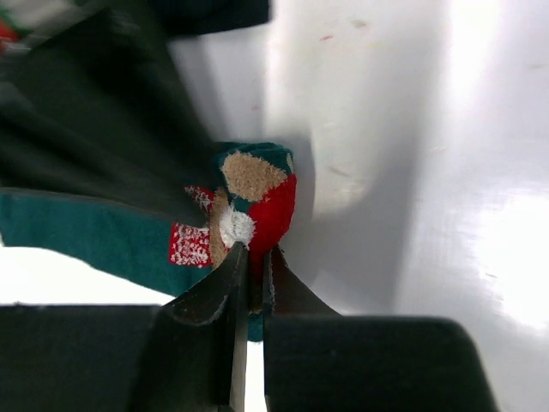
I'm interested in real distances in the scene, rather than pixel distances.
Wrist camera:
[request] How far are the point at column 354, row 147 and the point at column 420, row 257 from each other? A rough figure will do.
[reply] about 0.05 m
[request] Please give distance of the point at column 29, row 78 from the point at column 226, row 60. A rough figure will do.
[reply] about 0.09 m
[request] Give me the depth of the point at column 19, row 294. A rough figure will do.
[reply] about 0.27 m
